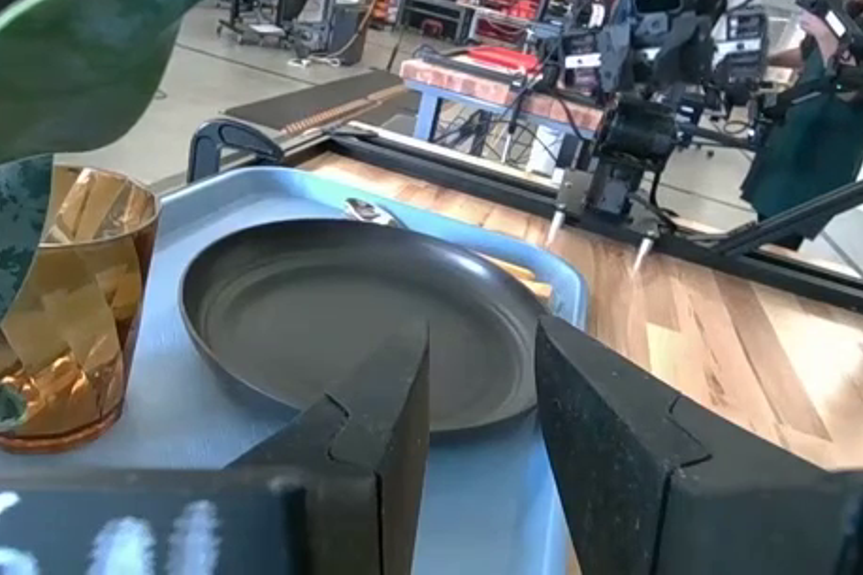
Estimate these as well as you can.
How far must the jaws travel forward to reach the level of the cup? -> 0.127 m.
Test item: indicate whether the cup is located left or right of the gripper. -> Left.
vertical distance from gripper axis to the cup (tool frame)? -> Down by 0.077 m.
